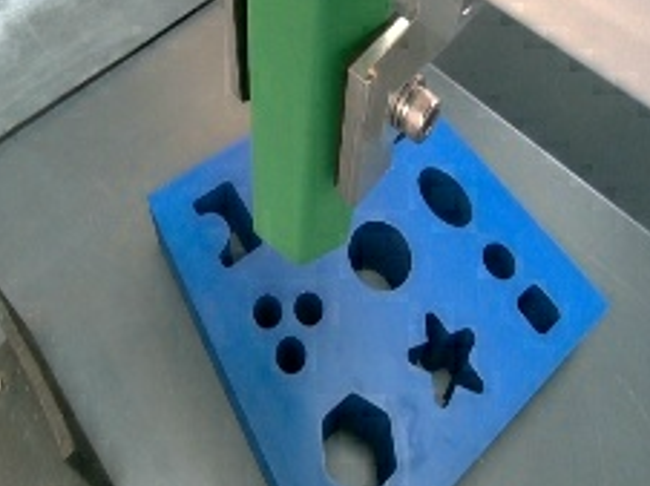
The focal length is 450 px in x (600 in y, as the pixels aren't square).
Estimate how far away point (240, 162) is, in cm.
34.2
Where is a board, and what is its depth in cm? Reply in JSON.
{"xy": [516, 346], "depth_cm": 27.8}
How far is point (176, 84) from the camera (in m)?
0.451
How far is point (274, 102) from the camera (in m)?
0.131
